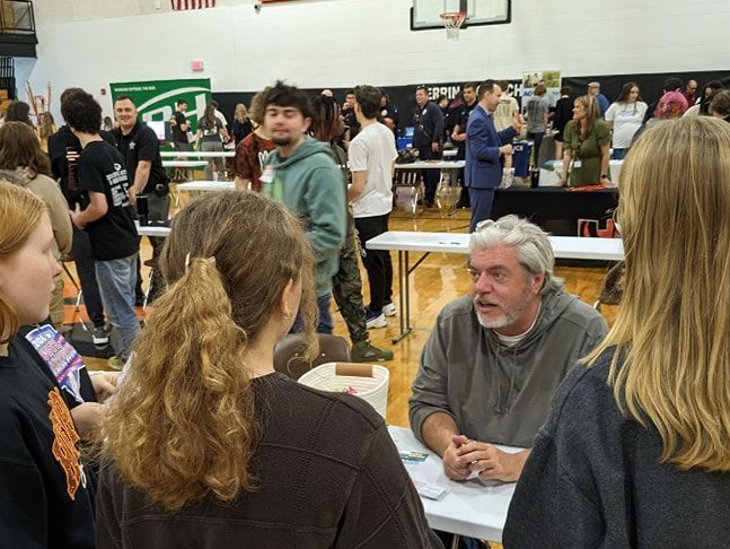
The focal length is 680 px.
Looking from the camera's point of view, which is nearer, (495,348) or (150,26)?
(495,348)

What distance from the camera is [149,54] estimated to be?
47.0 ft

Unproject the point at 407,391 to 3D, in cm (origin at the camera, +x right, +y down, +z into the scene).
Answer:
(25, 69, 396)

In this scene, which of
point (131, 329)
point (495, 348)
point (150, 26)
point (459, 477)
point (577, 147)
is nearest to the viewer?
point (459, 477)

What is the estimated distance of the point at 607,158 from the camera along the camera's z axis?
787cm

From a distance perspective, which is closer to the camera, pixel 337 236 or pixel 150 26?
pixel 337 236

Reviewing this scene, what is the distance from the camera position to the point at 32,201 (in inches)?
46.4

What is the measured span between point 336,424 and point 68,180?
3.91m

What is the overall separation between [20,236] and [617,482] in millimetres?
983

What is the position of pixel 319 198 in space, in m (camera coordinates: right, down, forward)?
(-0.22, -0.37, 3.32)

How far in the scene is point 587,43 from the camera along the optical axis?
10.9 meters

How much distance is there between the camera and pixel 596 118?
24.4ft

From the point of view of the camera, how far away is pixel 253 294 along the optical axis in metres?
0.91

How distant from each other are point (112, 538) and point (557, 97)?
10944mm

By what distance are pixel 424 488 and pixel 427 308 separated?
12.7 feet

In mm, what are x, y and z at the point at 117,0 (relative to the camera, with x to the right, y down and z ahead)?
(-5152, -5696, 14314)

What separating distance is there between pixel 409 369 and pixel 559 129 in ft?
23.2

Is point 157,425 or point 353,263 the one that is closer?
point 157,425

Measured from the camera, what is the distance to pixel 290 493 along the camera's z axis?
842 millimetres

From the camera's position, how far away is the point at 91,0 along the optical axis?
14596mm

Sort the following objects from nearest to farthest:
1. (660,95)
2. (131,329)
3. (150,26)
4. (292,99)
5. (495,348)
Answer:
(495,348)
(292,99)
(131,329)
(660,95)
(150,26)

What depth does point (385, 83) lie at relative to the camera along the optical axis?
1246 centimetres

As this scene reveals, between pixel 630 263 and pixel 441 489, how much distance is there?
0.94 m
